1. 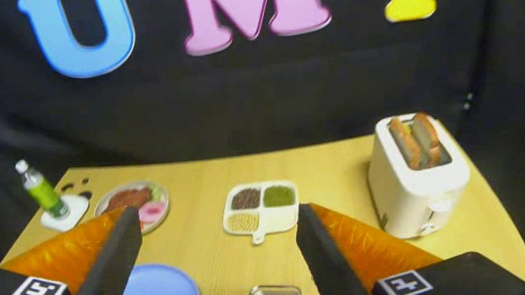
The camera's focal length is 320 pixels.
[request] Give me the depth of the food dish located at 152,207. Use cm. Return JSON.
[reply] {"result_cm": 73.2}
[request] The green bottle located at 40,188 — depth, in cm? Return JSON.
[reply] {"result_cm": 65.6}
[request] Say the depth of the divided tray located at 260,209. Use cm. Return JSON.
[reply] {"result_cm": 66.9}
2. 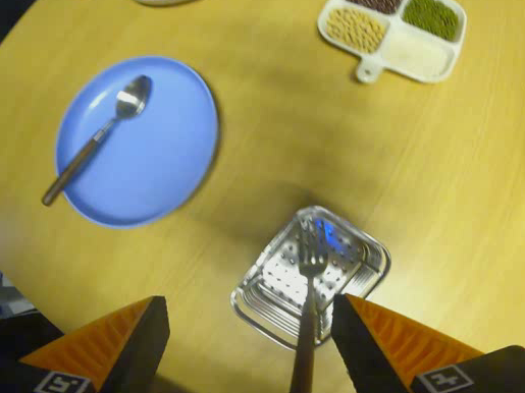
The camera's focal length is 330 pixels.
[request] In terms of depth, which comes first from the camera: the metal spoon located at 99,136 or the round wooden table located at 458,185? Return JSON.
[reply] {"result": "round wooden table"}
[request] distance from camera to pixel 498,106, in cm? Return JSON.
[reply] {"result_cm": 27.4}
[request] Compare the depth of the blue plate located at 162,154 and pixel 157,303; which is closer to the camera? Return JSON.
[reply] {"result": "pixel 157,303"}
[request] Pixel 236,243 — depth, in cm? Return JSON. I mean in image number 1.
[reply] {"result_cm": 61.4}
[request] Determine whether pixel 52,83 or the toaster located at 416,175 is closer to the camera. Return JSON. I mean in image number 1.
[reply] {"result": "toaster located at 416,175"}
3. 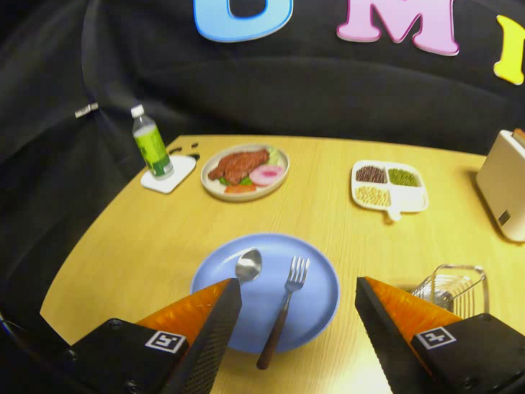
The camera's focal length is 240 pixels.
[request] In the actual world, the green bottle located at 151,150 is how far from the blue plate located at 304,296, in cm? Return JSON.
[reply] {"result_cm": 48.6}
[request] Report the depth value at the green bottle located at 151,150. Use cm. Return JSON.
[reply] {"result_cm": 51.8}
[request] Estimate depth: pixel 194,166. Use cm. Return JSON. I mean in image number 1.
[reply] {"result_cm": 89.6}
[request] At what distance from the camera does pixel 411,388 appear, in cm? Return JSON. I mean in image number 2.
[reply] {"result_cm": 7.2}
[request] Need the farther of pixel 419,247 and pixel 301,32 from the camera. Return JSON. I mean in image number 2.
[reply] {"result": "pixel 301,32"}
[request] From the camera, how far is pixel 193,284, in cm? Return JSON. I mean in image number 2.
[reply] {"result_cm": 30.1}
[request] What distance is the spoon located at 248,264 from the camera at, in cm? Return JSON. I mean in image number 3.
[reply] {"result_cm": 33.3}
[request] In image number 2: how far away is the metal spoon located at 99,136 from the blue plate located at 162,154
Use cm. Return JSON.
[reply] {"result_cm": 8.3}
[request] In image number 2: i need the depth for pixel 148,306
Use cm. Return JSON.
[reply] {"result_cm": 13.3}
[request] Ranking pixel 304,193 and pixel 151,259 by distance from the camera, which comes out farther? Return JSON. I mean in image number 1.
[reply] {"result": "pixel 304,193"}
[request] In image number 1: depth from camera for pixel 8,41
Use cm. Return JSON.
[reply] {"result_cm": 65.5}
